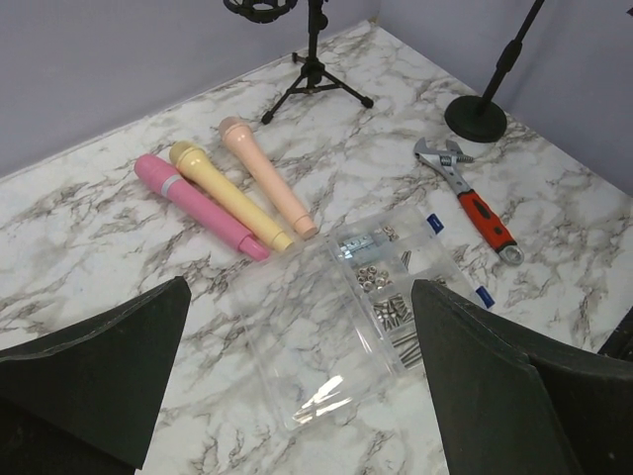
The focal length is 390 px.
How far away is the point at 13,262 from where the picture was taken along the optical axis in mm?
491

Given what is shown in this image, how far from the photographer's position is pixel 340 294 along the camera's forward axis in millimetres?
501

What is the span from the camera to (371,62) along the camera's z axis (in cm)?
76.7

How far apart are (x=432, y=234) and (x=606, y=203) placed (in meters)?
0.33

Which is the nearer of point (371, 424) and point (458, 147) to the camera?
point (371, 424)

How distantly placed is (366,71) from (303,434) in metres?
0.65

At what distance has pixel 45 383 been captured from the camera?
0.07 metres

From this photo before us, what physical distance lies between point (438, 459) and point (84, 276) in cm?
47.2

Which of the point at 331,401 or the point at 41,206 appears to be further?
the point at 41,206

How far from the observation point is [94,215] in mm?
536

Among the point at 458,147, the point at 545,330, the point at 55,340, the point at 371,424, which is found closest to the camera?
the point at 55,340

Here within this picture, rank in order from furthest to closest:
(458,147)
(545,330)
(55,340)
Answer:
(458,147) > (545,330) > (55,340)

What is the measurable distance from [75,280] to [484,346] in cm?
52.6

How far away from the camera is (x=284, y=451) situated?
40.3 centimetres

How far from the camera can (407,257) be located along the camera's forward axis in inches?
21.07

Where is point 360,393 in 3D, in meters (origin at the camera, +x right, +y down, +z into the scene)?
(0.047, 0.172, 0.440)

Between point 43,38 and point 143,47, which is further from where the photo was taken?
point 143,47

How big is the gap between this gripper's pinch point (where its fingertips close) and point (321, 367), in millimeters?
328

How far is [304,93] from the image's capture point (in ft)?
2.29

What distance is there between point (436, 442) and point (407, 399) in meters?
0.05

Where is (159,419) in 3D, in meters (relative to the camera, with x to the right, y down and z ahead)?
(-0.170, 0.189, 0.410)

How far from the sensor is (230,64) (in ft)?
2.28

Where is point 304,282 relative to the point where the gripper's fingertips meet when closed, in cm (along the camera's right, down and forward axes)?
(-1.3, 3.4, 35.7)

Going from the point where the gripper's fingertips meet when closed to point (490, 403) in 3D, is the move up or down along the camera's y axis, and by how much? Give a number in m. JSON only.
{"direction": "down", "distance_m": 0.017}

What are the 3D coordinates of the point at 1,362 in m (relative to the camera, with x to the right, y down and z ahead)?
(-0.059, 0.022, 0.071)

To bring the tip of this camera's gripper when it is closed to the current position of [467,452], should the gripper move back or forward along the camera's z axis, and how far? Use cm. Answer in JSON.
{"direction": "back", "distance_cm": 5.1}

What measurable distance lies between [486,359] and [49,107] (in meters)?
0.66
